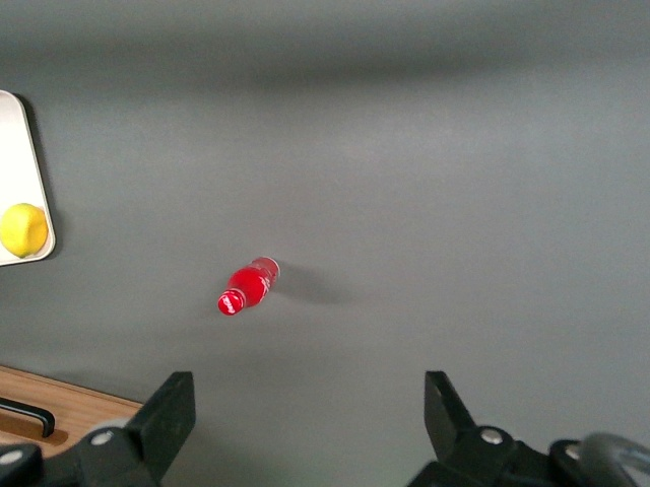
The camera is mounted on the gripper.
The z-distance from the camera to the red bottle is 20 in.
